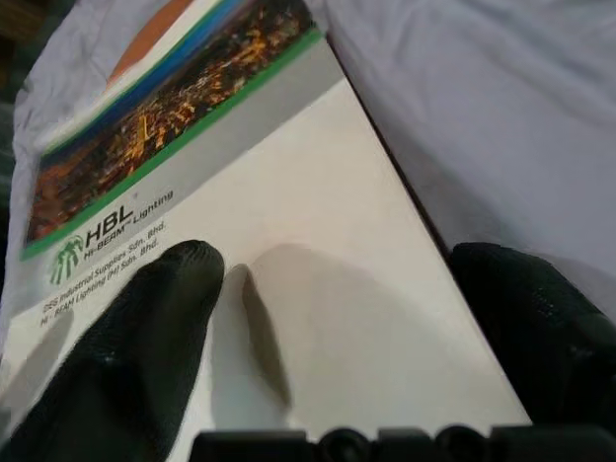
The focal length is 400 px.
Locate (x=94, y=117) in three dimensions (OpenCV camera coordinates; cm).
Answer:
(-11.2, -5.9, 21.1)

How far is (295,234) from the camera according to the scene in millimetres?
112

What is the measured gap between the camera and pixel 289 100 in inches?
5.36

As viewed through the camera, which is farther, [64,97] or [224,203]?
[64,97]

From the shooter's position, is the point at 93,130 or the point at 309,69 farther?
the point at 93,130

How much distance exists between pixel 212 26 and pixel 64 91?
29.49 inches

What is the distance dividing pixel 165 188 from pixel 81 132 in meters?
0.094

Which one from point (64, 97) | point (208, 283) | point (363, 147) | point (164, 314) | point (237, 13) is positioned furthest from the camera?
point (64, 97)

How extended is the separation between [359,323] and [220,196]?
68mm

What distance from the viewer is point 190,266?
84mm

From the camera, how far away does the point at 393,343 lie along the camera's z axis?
3.34 inches

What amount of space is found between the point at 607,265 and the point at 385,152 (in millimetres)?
57

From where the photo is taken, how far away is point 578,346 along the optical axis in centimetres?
6.1

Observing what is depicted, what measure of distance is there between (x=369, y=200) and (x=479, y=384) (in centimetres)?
4.9

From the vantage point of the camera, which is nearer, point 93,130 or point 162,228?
point 162,228

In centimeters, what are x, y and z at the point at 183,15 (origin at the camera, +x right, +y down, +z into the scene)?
(-6.4, -11.1, 20.6)

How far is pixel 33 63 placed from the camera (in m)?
0.873

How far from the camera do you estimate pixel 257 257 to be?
0.116m

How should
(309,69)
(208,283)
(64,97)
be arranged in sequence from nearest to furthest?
1. (208,283)
2. (309,69)
3. (64,97)

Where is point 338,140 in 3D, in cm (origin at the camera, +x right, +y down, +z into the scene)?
(0.9, -2.7, 11.8)

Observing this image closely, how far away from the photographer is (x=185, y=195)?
145 millimetres

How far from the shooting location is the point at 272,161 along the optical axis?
12.9cm

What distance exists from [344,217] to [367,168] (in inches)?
0.60
